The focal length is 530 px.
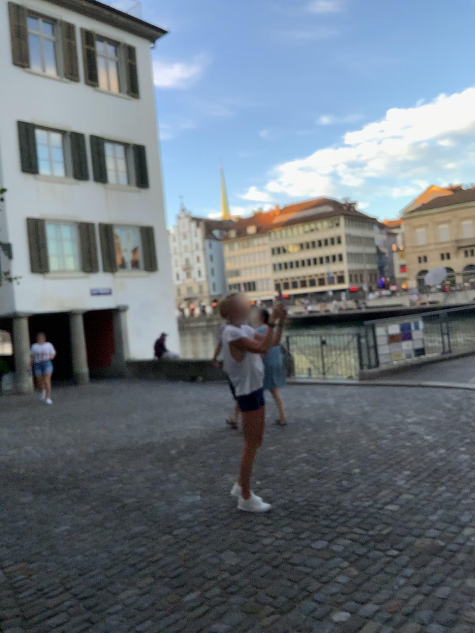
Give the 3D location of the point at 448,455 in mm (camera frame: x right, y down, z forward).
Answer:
(1969, 1355, 4977)

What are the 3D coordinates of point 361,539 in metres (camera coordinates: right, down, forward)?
(0.78, 1.44, 3.34)

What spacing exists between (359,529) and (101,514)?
6.58ft

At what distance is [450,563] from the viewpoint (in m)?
2.96

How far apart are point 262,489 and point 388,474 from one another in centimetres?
110

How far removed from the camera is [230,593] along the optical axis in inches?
112

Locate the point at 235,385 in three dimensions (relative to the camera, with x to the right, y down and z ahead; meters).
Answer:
(-0.01, 0.57, 3.97)

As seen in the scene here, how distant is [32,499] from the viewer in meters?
4.78

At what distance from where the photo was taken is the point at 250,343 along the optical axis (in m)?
3.84

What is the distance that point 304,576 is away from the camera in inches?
116

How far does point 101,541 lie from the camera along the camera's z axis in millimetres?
3691

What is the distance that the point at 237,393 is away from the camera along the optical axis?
3.96 meters

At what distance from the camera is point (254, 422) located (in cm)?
394

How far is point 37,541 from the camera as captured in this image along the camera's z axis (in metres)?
3.84
